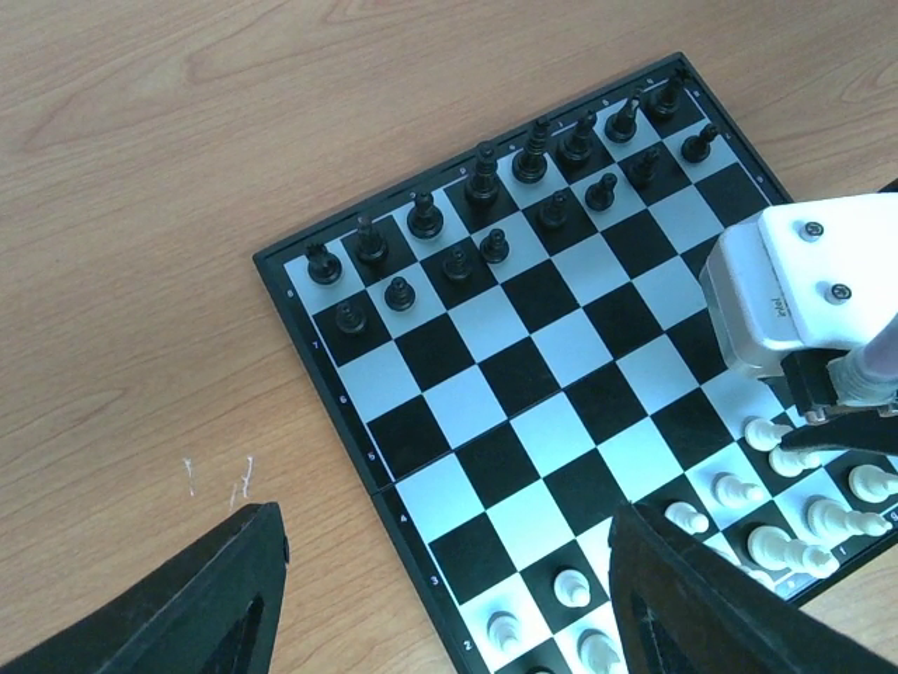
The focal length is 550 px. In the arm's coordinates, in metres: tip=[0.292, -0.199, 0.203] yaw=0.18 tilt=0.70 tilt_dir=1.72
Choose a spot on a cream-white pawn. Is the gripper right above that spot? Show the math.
Cream-white pawn: at (872, 483)
Where the gripper would land: (438, 506)
Gap right in the image ≈ 0.208 m
Gap up in the image ≈ 0.010 m
Image right, in the arm's axes = (cos(yaw), sin(yaw)) = (cos(0.18), sin(0.18)) = (0.984, 0.179)
Image up, in the arm's axes = (-sin(yaw), cos(yaw)) = (-0.179, 0.984)
Move = gap right × image right + gap up × image up = 0.208 × (0.984, 0.179) + 0.010 × (-0.179, 0.984) = (0.203, 0.047) m
Goal = tip + move = (0.292, -0.199) + (0.203, 0.047) = (0.495, -0.152) m
Distance to move = √(0.203² + 0.047²) = 0.208 m
Lined up (within 0.02 m)? 0.208 ≥ 0.02, so no
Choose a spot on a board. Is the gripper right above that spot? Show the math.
Board: at (556, 386)
Where the gripper would land: (438, 506)
Gap right in the image ≈ 0.059 m
Gap up in the image ≈ 0.058 m
Image right, in the arm's axes = (cos(yaw), sin(yaw)) = (cos(0.18), sin(0.18)) = (0.984, 0.179)
Image up, in the arm's axes = (-sin(yaw), cos(yaw)) = (-0.179, 0.984)
Move = gap right × image right + gap up × image up = 0.059 × (0.984, 0.179) + 0.058 × (-0.179, 0.984) = (0.048, 0.068) m
Goal = tip + move = (0.292, -0.199) + (0.048, 0.068) = (0.340, -0.131) m
Distance to move = √(0.048² + 0.068²) = 0.083 m
Lined up (within 0.02 m)? 0.083 ≥ 0.02, so no
